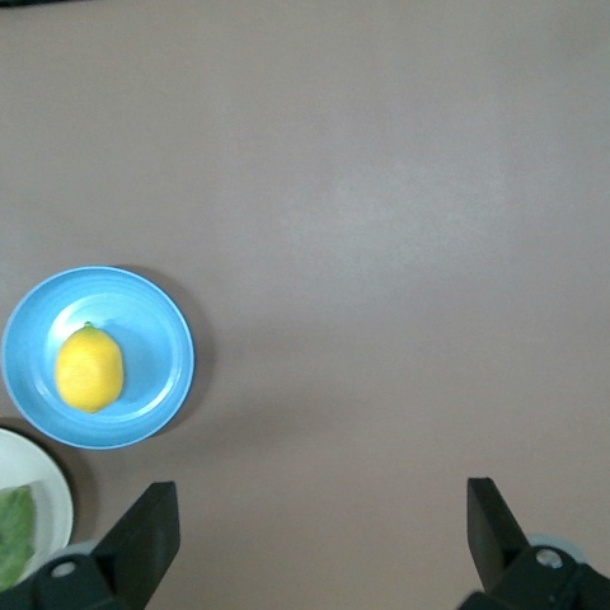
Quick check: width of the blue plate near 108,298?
Maybe 201 mm.
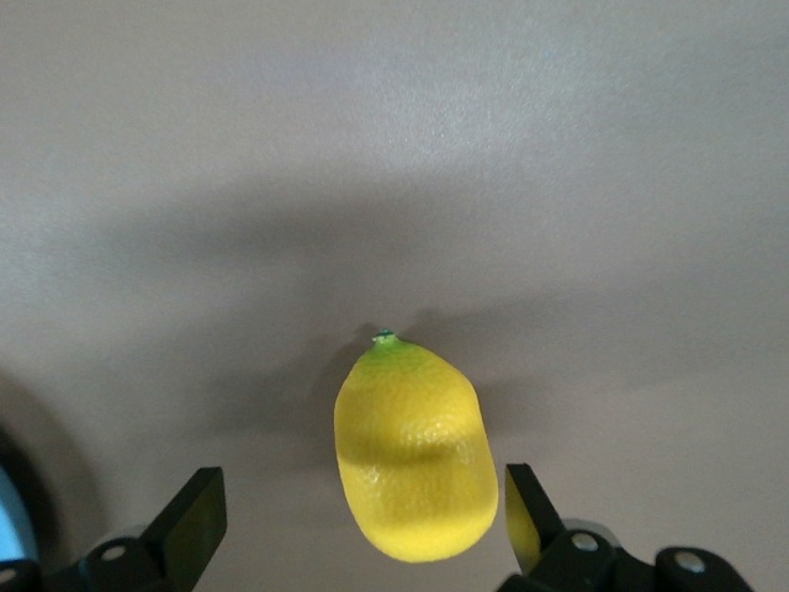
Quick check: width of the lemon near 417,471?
Maybe 55 mm.
